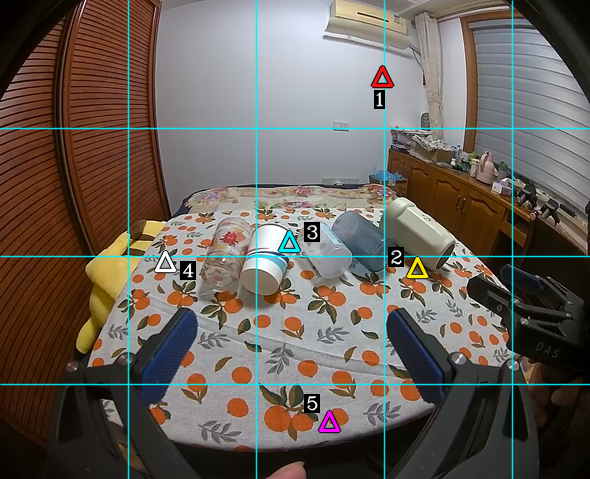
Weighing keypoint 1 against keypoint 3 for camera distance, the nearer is keypoint 3.
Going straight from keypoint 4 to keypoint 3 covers 8.8 inches.
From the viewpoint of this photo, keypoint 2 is 14.2 inches away.
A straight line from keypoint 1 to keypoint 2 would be 96.3 inches long.
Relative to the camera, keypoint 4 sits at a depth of 13.9 inches.
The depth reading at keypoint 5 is 6.3 inches.
